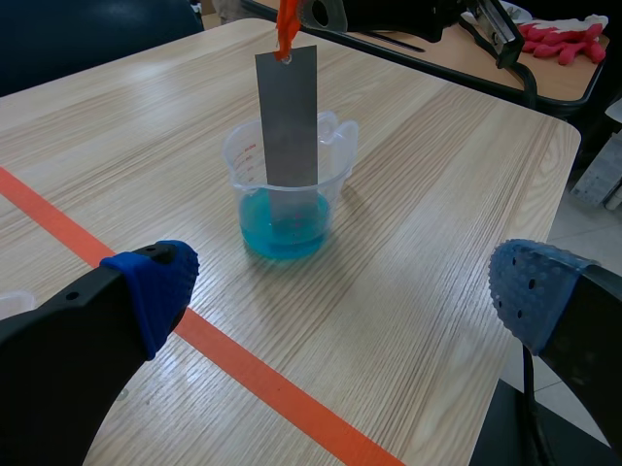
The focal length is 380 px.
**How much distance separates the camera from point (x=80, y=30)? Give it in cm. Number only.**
53.2

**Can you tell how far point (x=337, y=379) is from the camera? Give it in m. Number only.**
0.249

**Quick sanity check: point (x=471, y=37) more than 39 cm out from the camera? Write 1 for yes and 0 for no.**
1

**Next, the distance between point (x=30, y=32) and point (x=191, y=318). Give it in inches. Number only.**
19.1

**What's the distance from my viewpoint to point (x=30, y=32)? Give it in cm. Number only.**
49.2

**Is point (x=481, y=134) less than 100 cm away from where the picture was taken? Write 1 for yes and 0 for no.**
1

